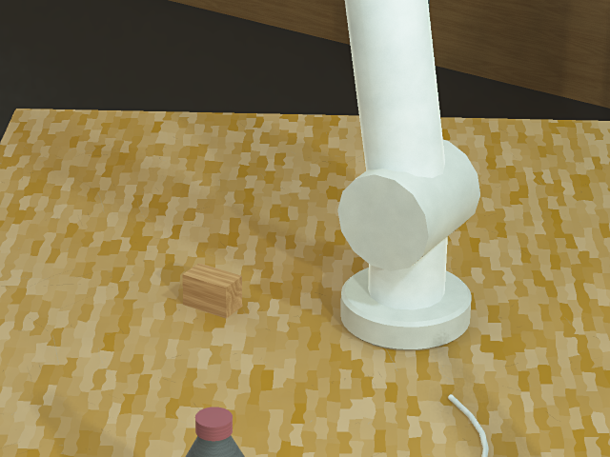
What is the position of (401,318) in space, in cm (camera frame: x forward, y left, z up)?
(182.7, -10.1, -9.4)

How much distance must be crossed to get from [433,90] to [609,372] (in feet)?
1.124

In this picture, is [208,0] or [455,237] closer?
[455,237]

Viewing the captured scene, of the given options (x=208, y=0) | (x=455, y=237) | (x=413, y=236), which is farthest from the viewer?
(x=208, y=0)

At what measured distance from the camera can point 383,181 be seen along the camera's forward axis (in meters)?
1.767

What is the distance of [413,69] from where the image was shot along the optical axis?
1.740 metres

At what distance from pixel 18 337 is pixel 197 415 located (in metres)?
0.499

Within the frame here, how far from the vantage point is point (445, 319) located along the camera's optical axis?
6.006 feet

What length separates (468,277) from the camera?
1.981 metres

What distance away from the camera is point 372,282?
6.092 feet

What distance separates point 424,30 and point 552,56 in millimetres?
2599

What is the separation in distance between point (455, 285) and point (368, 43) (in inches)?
12.14

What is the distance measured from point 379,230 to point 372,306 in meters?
0.098

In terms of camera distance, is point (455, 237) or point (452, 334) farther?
point (455, 237)

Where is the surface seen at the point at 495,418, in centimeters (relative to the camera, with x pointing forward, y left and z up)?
(172.3, -18.7, -18.7)

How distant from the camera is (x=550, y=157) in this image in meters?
2.275

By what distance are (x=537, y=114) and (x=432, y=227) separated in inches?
98.11

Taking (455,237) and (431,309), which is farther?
(455,237)

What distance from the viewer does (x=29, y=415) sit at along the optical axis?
1720 millimetres

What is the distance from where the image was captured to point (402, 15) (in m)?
1.718

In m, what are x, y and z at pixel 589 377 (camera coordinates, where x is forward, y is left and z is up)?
(1.792, -0.291, -0.153)

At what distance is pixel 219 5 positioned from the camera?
4815 mm

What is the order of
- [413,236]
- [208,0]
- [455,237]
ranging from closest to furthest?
[413,236] < [455,237] < [208,0]
